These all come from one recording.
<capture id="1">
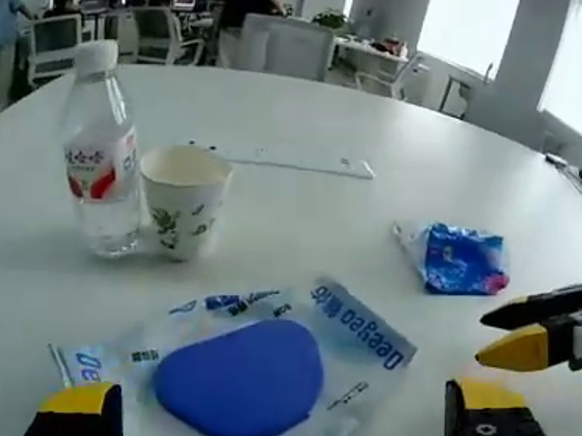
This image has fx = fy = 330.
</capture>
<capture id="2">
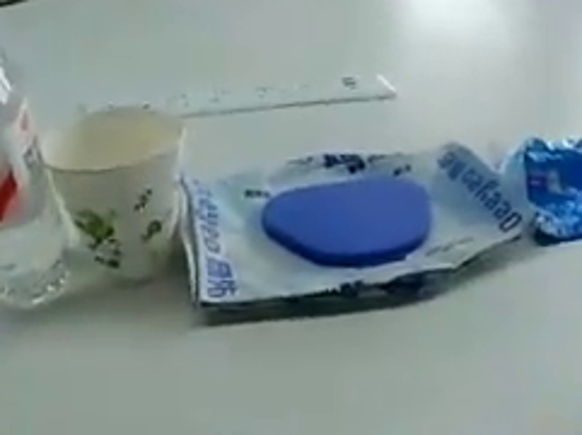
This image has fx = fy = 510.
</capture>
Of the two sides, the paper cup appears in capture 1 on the left.
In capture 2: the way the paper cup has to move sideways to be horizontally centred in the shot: right.
